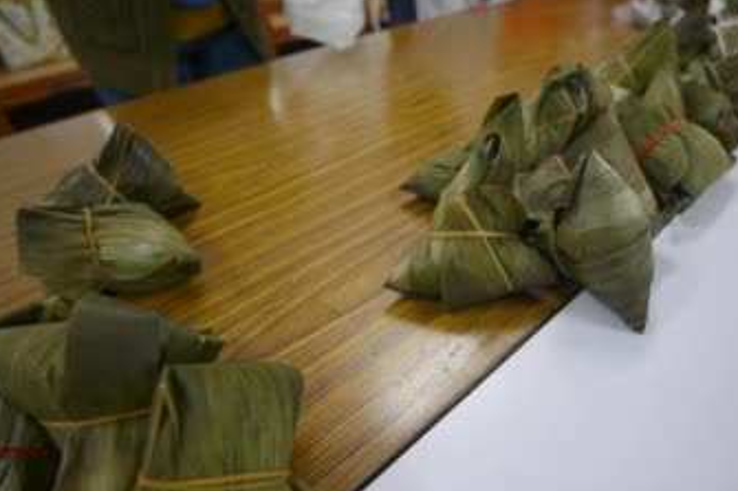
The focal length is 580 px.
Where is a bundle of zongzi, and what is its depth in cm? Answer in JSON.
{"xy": [102, 249], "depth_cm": 33.4}
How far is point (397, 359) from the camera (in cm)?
31.9
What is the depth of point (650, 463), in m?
0.27
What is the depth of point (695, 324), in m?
0.34
